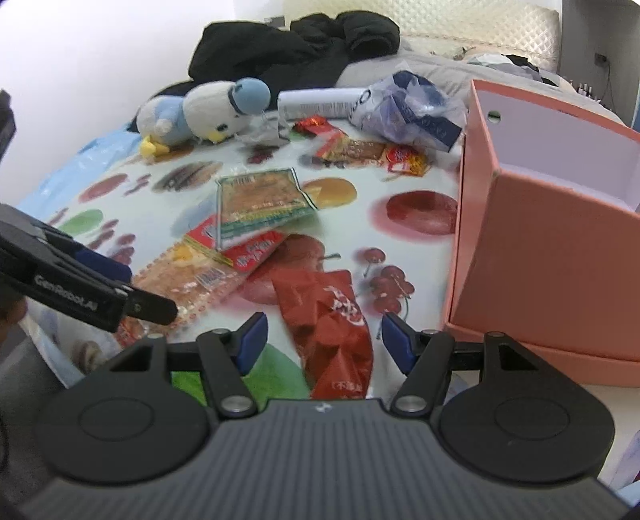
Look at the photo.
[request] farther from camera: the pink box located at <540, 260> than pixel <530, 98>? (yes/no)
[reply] no
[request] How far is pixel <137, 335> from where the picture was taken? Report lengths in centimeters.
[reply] roughly 18.2 centimeters
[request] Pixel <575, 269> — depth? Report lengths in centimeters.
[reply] roughly 9.2 centimeters
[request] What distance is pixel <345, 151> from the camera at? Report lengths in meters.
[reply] roughly 0.400 meters
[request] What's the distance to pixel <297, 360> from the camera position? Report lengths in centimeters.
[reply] roughly 17.0 centimeters
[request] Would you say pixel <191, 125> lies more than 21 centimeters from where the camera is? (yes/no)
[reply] yes
